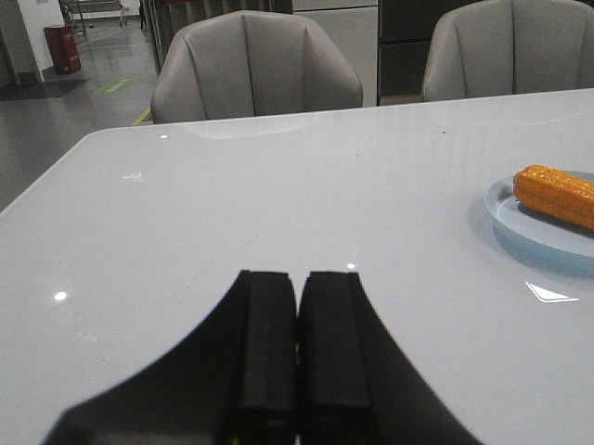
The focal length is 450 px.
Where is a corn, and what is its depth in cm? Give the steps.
Position in the image: (545, 189)
Edges: (550, 214), (565, 172)
Size in pixels = √((565 - 550)² + (214 - 172)²) = 45 px
Real size ≈ 4.6 cm
Depth = focal length × real size / size in pixels = 450 × 4.6 / 45 = 46.0 cm
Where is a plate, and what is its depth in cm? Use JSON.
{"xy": [560, 241], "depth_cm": 43.9}
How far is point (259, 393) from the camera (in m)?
0.08
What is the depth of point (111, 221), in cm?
54.2
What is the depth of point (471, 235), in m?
0.46
